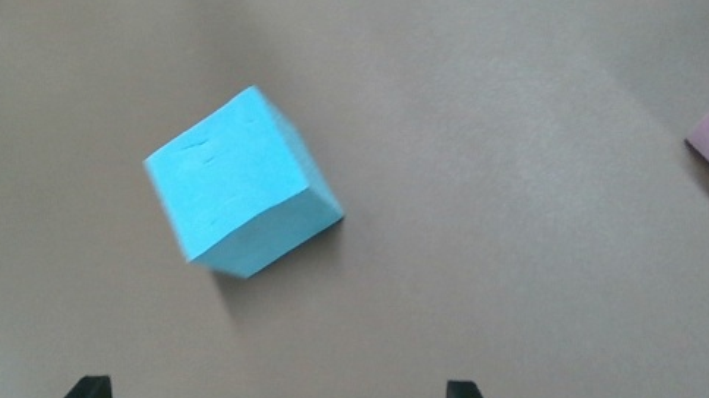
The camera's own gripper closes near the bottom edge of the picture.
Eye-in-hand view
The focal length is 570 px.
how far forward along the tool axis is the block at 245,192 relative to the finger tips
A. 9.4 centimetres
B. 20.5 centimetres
A
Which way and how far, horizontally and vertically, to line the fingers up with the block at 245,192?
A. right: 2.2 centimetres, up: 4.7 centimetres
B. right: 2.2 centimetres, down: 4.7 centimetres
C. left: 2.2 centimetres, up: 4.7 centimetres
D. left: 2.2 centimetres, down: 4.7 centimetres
C
